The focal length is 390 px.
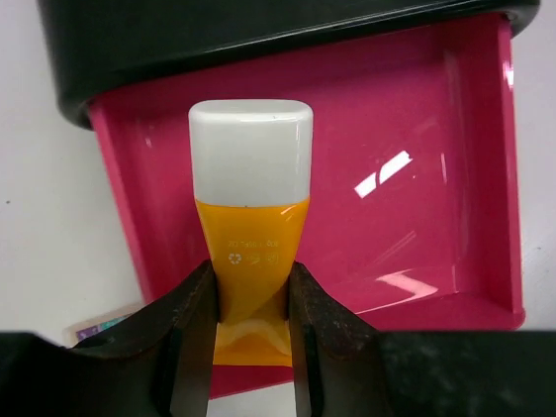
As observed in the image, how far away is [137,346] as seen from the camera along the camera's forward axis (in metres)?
0.067

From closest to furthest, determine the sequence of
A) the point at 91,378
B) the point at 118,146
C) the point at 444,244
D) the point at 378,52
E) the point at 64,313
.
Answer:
the point at 91,378, the point at 118,146, the point at 378,52, the point at 444,244, the point at 64,313

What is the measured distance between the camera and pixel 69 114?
0.147 metres

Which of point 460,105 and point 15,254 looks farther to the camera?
point 15,254

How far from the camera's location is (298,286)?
4.51 inches

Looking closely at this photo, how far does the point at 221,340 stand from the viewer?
0.146 meters

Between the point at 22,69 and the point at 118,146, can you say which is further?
the point at 22,69

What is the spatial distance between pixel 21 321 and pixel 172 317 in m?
0.285

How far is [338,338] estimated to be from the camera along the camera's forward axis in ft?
0.243

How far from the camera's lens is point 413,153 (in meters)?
0.195

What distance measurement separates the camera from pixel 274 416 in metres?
0.303

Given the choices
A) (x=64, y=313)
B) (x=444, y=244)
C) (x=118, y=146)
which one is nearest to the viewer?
(x=118, y=146)

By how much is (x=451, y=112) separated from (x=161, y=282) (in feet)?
0.526

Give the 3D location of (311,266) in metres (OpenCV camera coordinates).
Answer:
(0.017, 0.031, 0.203)

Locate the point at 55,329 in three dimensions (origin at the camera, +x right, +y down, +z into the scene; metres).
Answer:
(-0.177, 0.096, 0.300)

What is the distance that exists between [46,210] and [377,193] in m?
0.260

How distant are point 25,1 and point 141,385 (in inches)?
14.46

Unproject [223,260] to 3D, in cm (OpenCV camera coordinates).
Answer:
(-1.8, 1.7, 12.6)

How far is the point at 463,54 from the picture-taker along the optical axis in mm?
179

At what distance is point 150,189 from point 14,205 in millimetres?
202

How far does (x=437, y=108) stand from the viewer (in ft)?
0.626

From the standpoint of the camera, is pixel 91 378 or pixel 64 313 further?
pixel 64 313

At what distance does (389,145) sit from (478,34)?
59mm
